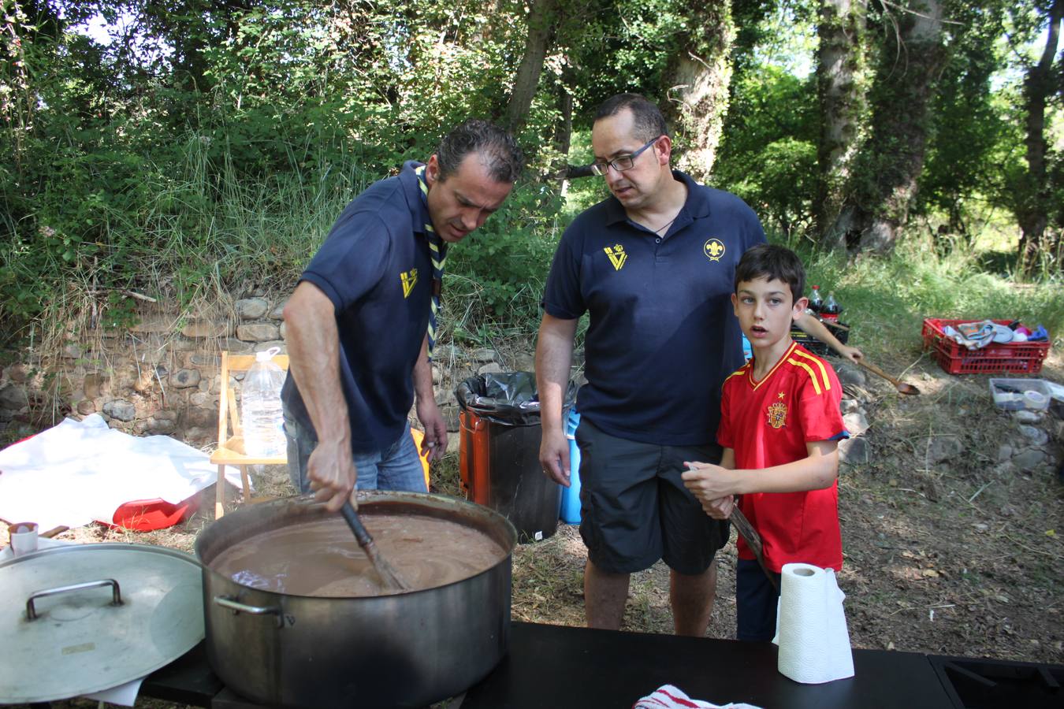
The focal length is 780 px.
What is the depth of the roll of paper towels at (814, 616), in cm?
170.9
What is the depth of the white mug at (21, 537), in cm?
196.8
